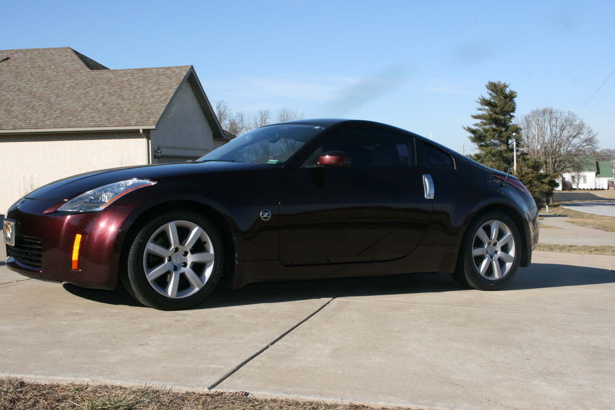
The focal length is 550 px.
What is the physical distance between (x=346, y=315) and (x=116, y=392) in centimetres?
195

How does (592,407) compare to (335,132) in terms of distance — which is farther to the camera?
(335,132)

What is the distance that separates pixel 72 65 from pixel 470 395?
2453 centimetres

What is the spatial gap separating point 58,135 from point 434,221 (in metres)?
19.1

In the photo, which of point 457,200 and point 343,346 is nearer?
point 343,346

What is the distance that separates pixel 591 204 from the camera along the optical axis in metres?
62.2

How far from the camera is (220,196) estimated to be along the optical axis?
13.0ft

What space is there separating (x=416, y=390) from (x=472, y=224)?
2699 mm

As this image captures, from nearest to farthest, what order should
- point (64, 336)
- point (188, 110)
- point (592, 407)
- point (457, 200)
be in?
point (592, 407) → point (64, 336) → point (457, 200) → point (188, 110)

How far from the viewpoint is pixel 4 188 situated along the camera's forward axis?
70.5 ft

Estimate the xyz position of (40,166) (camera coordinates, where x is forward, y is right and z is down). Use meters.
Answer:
(20.92, -10.19, -1.48)

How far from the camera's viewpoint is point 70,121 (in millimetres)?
20219

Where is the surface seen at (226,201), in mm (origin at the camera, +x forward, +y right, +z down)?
(3984, -592, -28)

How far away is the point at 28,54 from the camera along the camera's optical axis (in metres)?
24.5

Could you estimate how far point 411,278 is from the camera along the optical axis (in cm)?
598

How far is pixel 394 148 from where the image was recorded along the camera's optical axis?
4895 millimetres

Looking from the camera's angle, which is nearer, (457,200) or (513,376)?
(513,376)

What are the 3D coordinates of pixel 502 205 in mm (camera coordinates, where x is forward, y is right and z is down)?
(5215, 1862, 4)

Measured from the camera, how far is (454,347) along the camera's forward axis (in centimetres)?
331

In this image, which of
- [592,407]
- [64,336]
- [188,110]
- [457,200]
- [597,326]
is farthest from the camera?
[188,110]

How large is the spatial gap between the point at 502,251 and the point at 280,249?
236 cm

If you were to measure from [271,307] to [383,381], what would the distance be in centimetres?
163

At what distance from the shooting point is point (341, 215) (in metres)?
4.33
